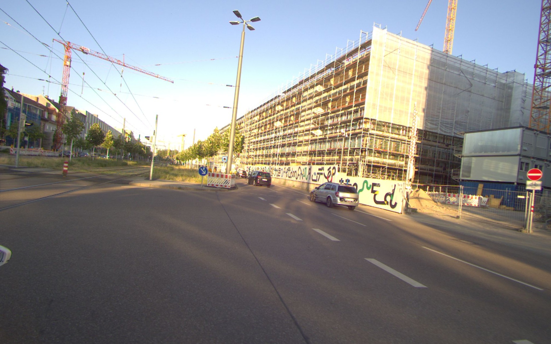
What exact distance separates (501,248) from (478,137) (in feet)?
94.7

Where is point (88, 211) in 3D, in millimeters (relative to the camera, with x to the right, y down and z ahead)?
(-4763, 774, 7166)

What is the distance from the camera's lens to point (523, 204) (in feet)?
98.2

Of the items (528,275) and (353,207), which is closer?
(528,275)

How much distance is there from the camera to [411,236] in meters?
9.91

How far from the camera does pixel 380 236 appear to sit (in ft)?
29.4

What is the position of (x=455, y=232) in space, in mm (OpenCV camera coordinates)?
(8162, 2336, 12912)

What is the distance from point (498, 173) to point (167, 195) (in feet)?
113

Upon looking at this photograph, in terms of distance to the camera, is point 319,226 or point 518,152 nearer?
point 319,226

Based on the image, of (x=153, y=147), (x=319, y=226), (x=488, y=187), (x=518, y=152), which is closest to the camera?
(x=319, y=226)

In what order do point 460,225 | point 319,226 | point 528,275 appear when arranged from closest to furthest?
point 528,275, point 319,226, point 460,225

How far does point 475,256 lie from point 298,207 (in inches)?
313

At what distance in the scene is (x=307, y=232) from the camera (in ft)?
26.8

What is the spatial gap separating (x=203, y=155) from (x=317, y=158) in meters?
20.7

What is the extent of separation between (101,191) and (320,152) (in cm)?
4287

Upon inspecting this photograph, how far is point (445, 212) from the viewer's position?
20249 millimetres

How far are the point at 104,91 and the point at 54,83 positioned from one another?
9.92 ft

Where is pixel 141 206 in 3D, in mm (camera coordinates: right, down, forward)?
(-4273, 807, 8980)

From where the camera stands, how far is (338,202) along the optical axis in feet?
53.0

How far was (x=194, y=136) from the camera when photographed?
68.6m

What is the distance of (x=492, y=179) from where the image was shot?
103 feet

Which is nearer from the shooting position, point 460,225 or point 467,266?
point 467,266

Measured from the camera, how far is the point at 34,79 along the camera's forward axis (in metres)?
18.3
